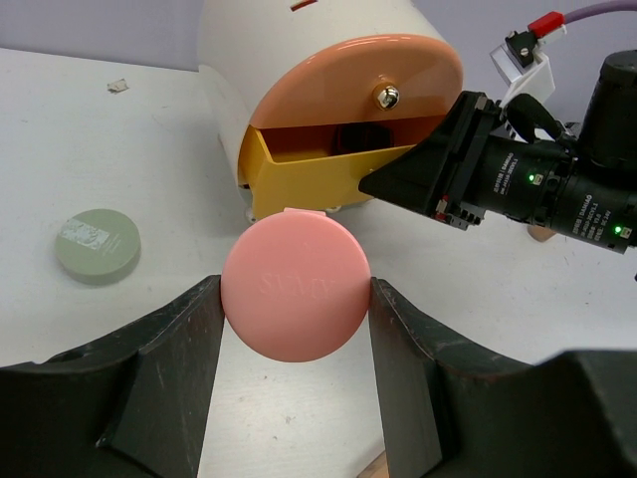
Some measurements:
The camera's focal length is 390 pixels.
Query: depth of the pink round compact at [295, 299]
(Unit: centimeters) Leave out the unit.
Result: 14.0
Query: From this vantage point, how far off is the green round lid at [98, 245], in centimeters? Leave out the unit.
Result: 38.3
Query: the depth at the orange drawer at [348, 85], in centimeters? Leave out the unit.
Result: 30.4
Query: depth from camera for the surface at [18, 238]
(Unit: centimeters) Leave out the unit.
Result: 39.3
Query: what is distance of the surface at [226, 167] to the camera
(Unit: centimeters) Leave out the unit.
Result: 50.8
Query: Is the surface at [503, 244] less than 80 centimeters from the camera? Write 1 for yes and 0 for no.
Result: 1
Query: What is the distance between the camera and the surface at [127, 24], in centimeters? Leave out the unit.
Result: 51.7
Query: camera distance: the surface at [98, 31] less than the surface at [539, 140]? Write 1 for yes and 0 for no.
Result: 0
